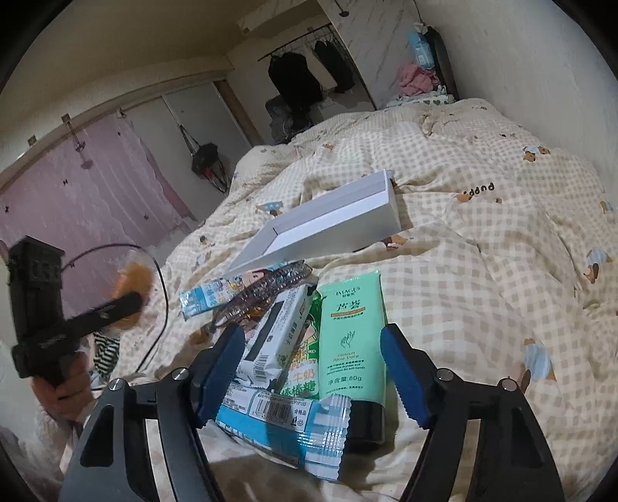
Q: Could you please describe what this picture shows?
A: A gripper with dark blue-tipped jaws faces a bed where several colourful packets and an open white box lie, with another black gripper held by a hand at the left.
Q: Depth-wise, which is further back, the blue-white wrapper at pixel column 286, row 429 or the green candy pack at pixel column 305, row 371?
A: the green candy pack
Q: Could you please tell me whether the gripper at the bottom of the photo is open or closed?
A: The gripper is open.
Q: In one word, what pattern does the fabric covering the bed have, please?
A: Checked
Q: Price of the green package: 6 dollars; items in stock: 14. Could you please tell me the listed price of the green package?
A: 6 dollars
